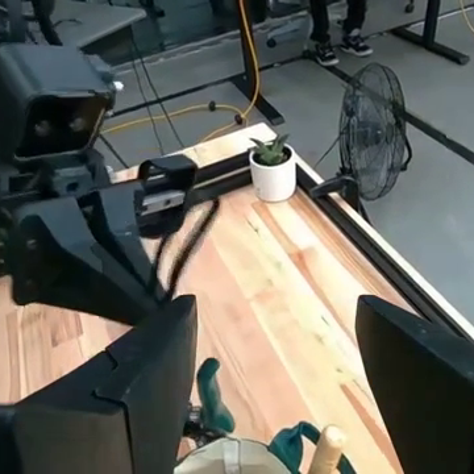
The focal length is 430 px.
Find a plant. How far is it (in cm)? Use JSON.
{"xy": [269, 152], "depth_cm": 70.4}
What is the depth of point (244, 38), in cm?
256.7
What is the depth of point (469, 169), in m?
2.04
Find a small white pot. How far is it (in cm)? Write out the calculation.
Location: (275, 178)
Edge pixels: (251, 179), (295, 170)
Apparent span = sqrt((295 - 251)^2 + (179 - 170)^2) = 45 px
True span: about 7.5 cm
Distance = focal length * true span / apparent span = 430 * 7.5 / 45 = 71.7 cm
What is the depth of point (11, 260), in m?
0.20
